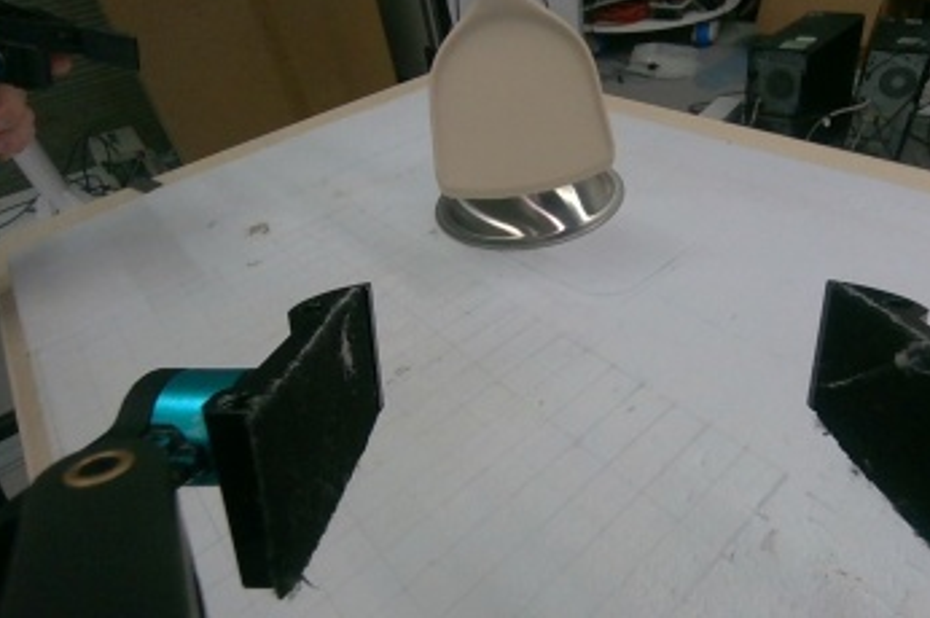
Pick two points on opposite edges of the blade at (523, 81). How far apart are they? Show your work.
Physical span ~ 10.7 cm
Opposite edges: (432, 96), (594, 71)
Span in pixels = sqrt((594 - 432)**2 + (96 - 71)**2) = 164 px
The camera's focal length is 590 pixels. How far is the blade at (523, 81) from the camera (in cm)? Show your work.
Depth = focal length * physical span / span in pixels = 590 * 10.7 / 164 = 38.5 cm
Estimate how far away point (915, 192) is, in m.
0.399
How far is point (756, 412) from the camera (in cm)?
27.2
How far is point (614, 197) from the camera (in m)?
0.438
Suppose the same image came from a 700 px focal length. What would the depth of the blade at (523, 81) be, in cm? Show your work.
Depth = focal length * physical span / span in pixels = 700 * 10.7 / 164 = 45.7 cm
